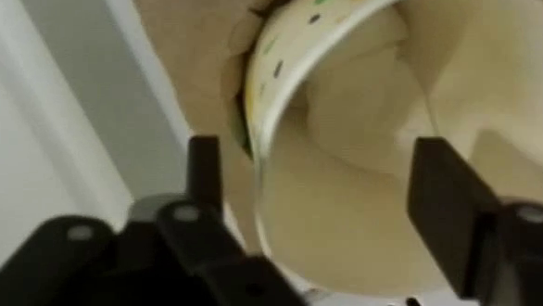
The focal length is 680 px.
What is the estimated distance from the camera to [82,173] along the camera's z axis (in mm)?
272

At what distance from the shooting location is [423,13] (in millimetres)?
207

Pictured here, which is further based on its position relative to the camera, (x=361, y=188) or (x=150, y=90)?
(x=150, y=90)

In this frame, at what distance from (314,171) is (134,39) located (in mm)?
118

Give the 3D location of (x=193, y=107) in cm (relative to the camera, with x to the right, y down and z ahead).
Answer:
(-2.4, -1.4, 20.2)

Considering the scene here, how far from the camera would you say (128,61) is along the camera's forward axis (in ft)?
0.969

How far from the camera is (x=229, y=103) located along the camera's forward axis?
20.4 cm

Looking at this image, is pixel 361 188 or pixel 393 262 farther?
pixel 361 188

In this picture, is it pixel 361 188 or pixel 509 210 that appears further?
pixel 361 188

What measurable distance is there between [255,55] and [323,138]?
4.5cm

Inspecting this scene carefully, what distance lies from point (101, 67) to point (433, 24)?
0.148 meters

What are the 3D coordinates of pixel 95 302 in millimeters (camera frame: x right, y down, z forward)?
(-29, 25, 112)

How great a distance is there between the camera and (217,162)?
0.485 ft

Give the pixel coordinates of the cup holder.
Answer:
(186, 8)

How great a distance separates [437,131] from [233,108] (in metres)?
0.067

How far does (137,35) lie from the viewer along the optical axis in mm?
294

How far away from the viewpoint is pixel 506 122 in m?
0.201

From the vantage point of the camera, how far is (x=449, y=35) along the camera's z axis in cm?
20.4
